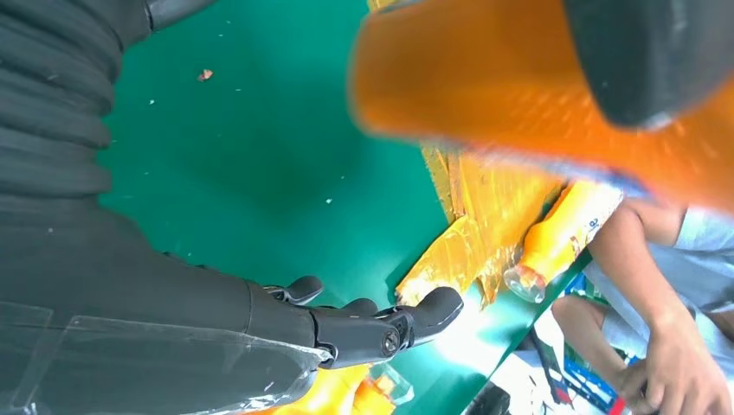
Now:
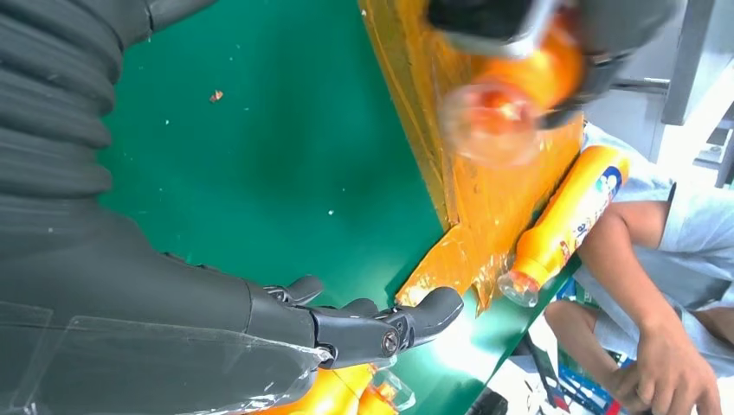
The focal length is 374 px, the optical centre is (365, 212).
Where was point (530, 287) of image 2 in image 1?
[537, 282]
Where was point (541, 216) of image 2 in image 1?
[551, 209]
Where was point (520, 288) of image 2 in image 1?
[527, 283]
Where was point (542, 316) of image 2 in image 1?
[549, 311]
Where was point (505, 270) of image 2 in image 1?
[511, 264]
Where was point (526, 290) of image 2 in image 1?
[533, 285]
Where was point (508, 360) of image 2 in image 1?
[512, 354]
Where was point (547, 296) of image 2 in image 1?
[555, 292]
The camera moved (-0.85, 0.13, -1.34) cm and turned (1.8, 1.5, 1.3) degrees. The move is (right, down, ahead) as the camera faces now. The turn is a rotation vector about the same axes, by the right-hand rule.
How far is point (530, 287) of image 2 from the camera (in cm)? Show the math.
Same point in image 1: (537, 282)
Lens distortion: small
With the camera's turn undone = (537, 282) rotated by (-1.8, -1.5, -1.3) degrees = (528, 290)
Disparity in y = 290 - 287 = 3 px, too small to triangulate
Estimated depth ≈ 52.9 cm
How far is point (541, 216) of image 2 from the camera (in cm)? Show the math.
Same point in image 1: (551, 209)
Lens distortion: small
With the camera's turn undone = (551, 209) rotated by (-1.8, -1.5, -1.3) degrees = (539, 217)
Disparity in x = 539 - 541 = -2 px, too small to triangulate
Estimated depth ≈ 57.3 cm
